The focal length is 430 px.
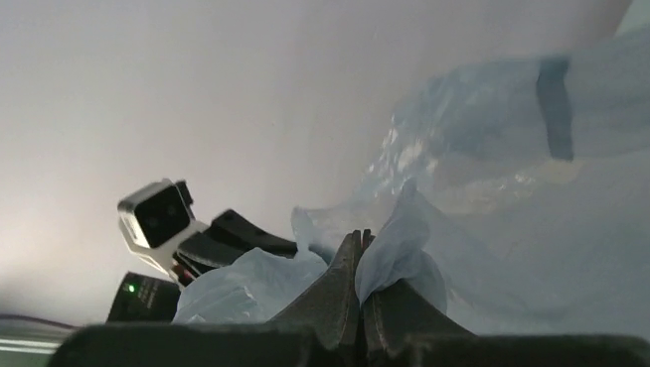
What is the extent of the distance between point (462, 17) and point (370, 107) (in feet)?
0.633

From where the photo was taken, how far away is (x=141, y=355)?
0.108 feet

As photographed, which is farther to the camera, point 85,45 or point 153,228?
point 85,45

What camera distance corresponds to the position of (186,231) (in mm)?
367

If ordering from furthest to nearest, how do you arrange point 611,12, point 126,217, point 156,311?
1. point 611,12
2. point 156,311
3. point 126,217

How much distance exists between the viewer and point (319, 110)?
686mm

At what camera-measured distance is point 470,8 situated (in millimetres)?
617

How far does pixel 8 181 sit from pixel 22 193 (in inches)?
1.07

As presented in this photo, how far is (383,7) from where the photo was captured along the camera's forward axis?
2.019 feet

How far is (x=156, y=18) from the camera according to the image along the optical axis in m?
0.620

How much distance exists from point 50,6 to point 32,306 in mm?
558

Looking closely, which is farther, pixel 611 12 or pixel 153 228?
pixel 611 12

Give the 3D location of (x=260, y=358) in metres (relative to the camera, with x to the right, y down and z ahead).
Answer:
(-0.005, 0.013, 0.032)

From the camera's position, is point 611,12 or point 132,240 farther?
point 611,12

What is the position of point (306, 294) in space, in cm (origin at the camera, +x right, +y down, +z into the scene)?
(-0.4, 2.4, 9.2)

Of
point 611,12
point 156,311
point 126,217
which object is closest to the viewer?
point 126,217

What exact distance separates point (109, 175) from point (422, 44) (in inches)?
21.33

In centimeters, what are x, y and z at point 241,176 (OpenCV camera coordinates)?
(-13.8, -1.2, 73.6)

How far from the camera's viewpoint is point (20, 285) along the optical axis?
2.710ft

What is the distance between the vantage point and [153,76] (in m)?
0.658

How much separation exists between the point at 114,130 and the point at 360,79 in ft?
1.274

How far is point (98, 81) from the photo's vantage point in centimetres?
66.1

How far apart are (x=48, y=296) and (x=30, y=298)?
33 millimetres
